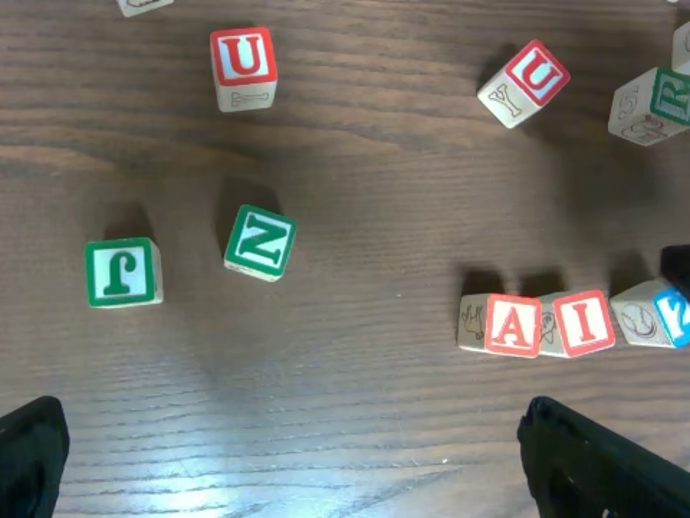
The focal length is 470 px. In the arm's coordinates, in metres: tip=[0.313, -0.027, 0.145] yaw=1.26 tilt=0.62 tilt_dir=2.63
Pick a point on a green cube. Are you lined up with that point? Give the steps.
Green cube: pixel (259, 251)
Where the gripper would land, going straight down: (244, 367)
Error right in the image ≈ 0.004 m
Error up in the image ≈ 0.057 m
Image right, in the arm's axes = (cos(yaw), sin(yaw)) = (cos(1.26), sin(1.26)) = (0.306, 0.952)
Image up, in the arm's axes = (-sin(yaw), cos(yaw)) = (-0.952, 0.306)
Move = error right × image right + error up × image up = 0.004 × (0.306, 0.952) + 0.057 × (-0.952, 0.306) = (-0.053, 0.021) m
New position = tip + move = (0.313, -0.027) + (-0.053, 0.021) = (0.260, -0.006) m
Distance to move = √((-0.053)² + 0.021²) = 0.057 m
Lined up (within 0.02 m)? 0.057 ≥ 0.02, so no
